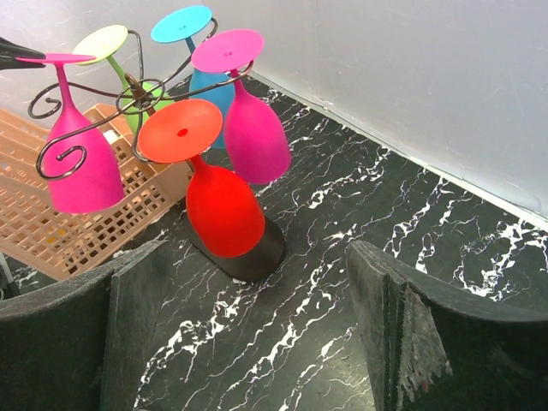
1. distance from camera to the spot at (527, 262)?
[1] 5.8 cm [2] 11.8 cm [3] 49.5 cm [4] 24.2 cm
3
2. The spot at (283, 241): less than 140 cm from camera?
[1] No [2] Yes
2
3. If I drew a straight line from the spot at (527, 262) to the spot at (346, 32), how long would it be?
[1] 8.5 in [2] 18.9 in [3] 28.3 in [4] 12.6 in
2
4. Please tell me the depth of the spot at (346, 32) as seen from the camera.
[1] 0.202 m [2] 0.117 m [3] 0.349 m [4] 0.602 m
4
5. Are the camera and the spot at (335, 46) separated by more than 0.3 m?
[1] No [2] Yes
2
